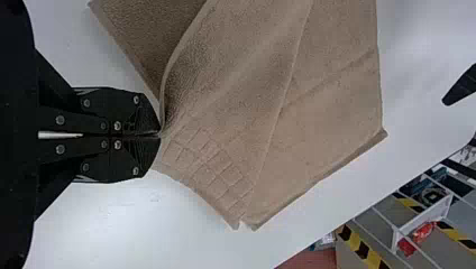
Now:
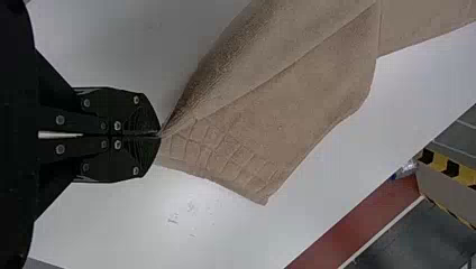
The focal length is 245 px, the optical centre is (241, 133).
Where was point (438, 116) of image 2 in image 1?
[313, 227]
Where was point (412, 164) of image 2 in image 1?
[331, 238]
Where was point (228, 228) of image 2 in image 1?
out of view
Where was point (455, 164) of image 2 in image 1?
[366, 247]
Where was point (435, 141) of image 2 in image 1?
[354, 220]
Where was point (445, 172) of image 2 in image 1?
[357, 252]
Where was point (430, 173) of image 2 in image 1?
[346, 250]
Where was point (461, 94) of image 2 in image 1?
[336, 211]
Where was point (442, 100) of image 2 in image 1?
[317, 214]
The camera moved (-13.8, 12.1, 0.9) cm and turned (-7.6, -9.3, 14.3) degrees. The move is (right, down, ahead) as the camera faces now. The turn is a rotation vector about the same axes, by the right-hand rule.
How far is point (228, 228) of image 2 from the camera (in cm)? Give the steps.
In image 1: out of view, so can't triangulate
Estimated depth: about 42.1 cm
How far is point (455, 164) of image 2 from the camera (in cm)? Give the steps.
In image 1: (366, 247)
Lens distortion: small
Without the rotation = (366, 247) rotated by (7.6, 9.3, -14.3) degrees = (436, 179)
Shift in x = 436 - 455 = -19 px
Pixels from centre = 436 - 241 = 195 px
Depth = (focal length * move right - pixels from centre * move ahead) / shift = (245 * (-13.8) - 195 * 0.9) / (-19) = (-3381 - 175.5) / (-19) = -3556.5 / (-19) = 187.2 cm
